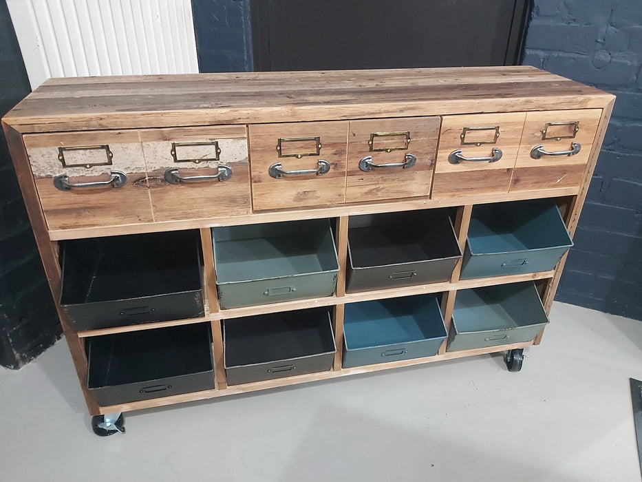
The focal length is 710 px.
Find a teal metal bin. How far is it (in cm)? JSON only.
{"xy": [274, 262], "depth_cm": 186.4}
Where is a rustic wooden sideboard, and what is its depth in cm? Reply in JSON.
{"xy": [295, 178], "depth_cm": 159.1}
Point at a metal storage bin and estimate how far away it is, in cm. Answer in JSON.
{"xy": [131, 279], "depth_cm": 179.0}
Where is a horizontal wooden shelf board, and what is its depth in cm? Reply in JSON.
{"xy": [309, 212], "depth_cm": 163.9}
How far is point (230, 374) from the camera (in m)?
1.805
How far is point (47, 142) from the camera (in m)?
1.434
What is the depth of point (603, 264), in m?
2.259
